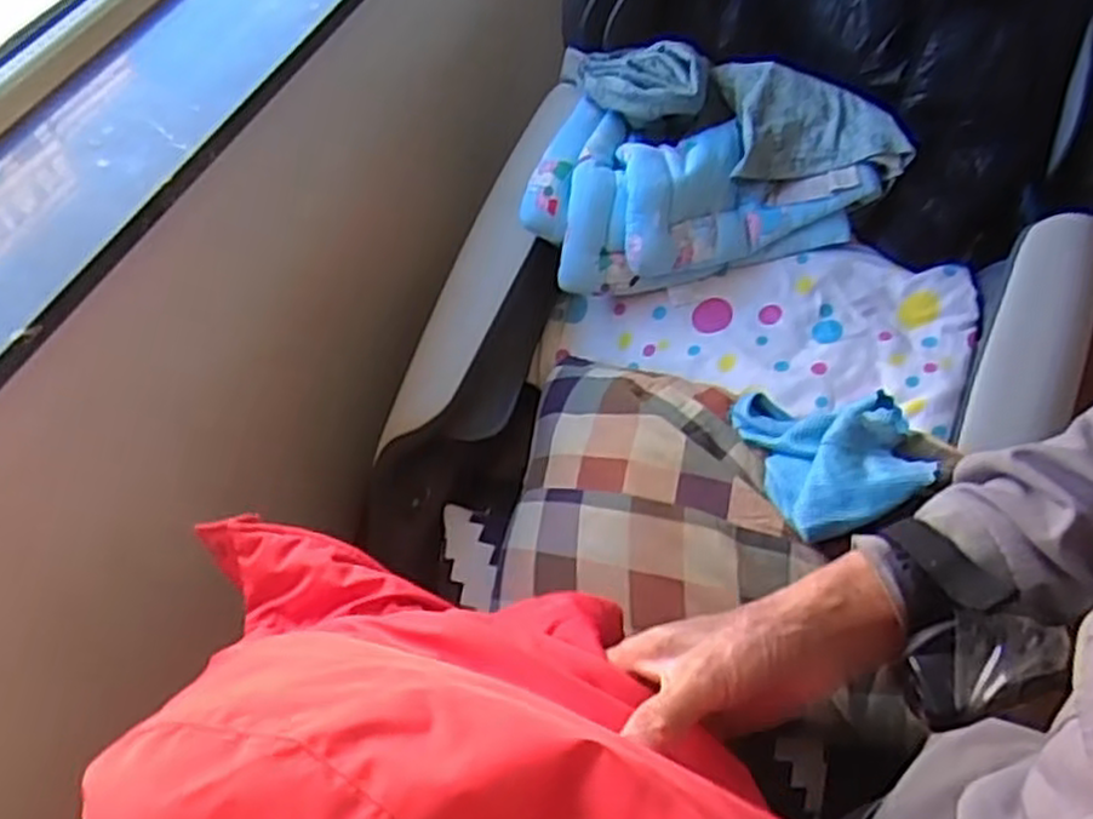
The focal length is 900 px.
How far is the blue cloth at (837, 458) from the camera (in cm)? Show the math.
Opposite edges: (731, 409), (941, 471)
Actual size ≈ 20.3 cm
Size in the image = √((941 − 731)² + (471 − 409)²) = 219 px
Distance from the camera = focal length × actual size / size in the image = 900 × 20.3 / 219 = 83.4 cm
